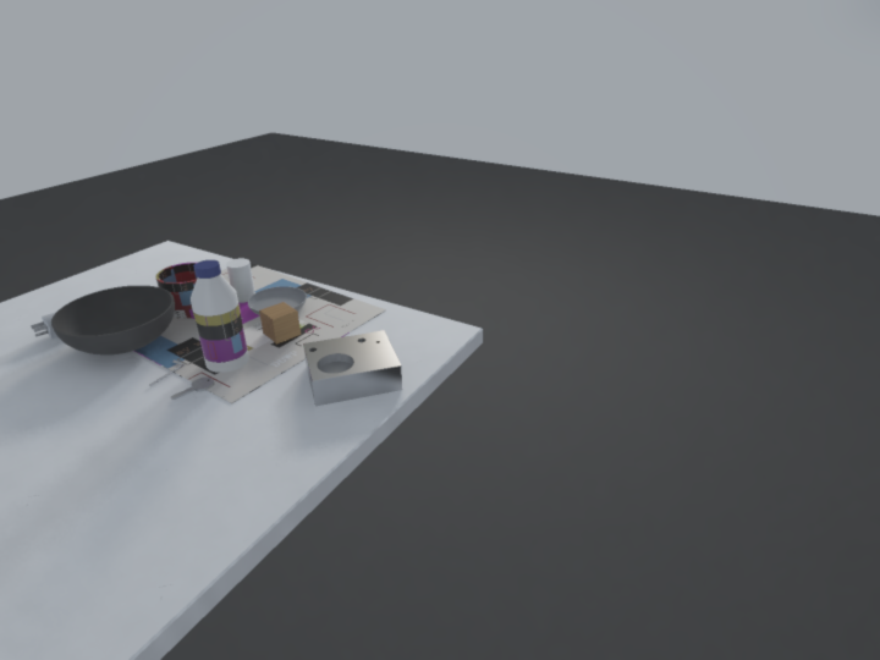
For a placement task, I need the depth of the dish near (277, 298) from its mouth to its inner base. roughly 1.1 centimetres
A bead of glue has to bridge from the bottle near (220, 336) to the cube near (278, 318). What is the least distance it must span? roughly 4.3 centimetres
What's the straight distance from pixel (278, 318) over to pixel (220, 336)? roughly 9.4 centimetres
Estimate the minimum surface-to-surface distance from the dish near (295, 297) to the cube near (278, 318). roughly 2.0 centimetres
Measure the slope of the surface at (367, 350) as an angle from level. roughly 0 degrees
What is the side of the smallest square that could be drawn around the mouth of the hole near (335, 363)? roughly 4.6 centimetres
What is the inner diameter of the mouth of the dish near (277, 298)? roughly 8.9 centimetres
